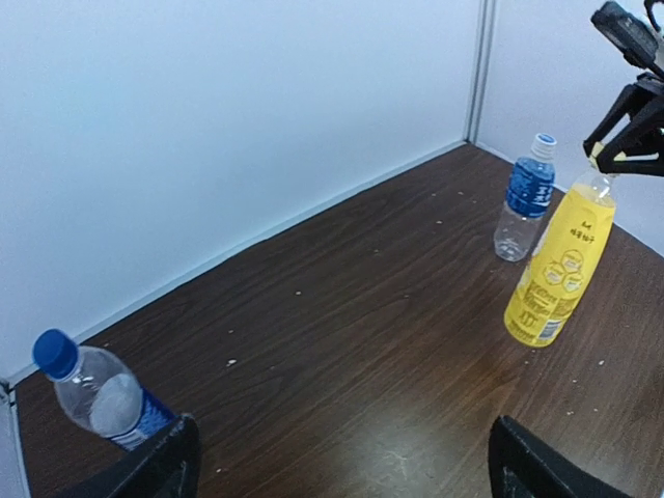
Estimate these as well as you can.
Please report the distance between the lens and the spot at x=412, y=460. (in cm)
32.6
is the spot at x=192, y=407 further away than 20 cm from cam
yes
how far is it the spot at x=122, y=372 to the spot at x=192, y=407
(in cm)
17.3
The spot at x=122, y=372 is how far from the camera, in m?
0.227
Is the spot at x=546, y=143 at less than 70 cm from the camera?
yes
